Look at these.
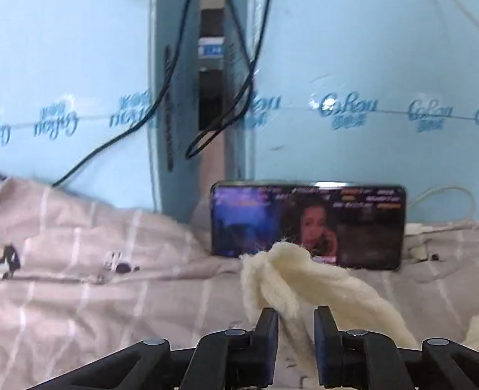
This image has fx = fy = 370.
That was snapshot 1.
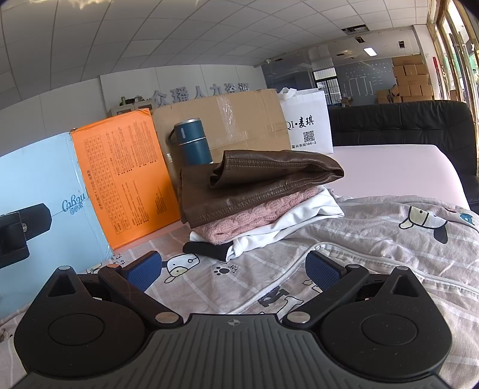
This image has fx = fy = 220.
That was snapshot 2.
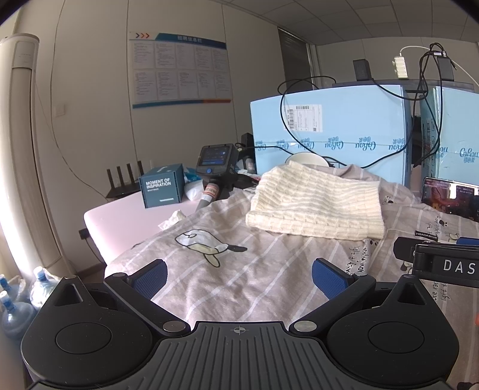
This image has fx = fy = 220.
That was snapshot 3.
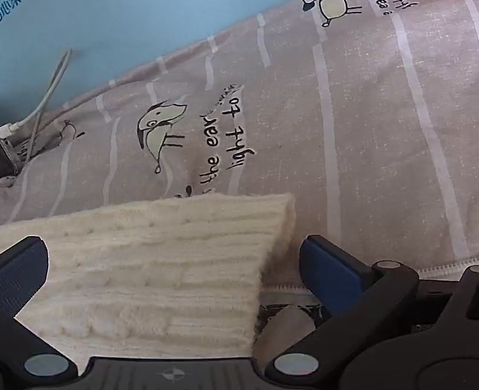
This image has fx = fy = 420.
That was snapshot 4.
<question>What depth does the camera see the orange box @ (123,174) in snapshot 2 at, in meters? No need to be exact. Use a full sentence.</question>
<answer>The orange box @ (123,174) in snapshot 2 has a depth from the camera of 0.45 m.</answer>
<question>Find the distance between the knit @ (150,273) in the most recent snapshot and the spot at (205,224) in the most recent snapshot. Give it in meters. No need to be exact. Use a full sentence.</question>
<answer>Taking depth into account, the knit @ (150,273) in the most recent snapshot and the spot at (205,224) in the most recent snapshot are 0.03 m apart.</answer>
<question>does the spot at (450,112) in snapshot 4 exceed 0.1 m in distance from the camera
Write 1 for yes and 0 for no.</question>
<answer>1</answer>
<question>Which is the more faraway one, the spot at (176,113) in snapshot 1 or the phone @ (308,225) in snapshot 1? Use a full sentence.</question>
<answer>Of the spot at (176,113) in snapshot 1 and the phone @ (308,225) in snapshot 1, the one sitting further away is the spot at (176,113) in snapshot 1.</answer>
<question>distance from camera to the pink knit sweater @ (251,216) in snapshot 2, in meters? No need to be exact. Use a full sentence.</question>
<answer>The camera is separated from the pink knit sweater @ (251,216) in snapshot 2 by 0.32 m.</answer>
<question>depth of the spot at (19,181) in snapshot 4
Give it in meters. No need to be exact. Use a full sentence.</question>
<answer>The range from the camera to the spot at (19,181) in snapshot 4 is 0.30 m.</answer>
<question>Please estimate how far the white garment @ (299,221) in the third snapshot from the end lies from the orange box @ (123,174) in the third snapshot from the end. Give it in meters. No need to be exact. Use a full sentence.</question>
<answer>Going straight from the white garment @ (299,221) in the third snapshot from the end to the orange box @ (123,174) in the third snapshot from the end covers 0.38 m.</answer>
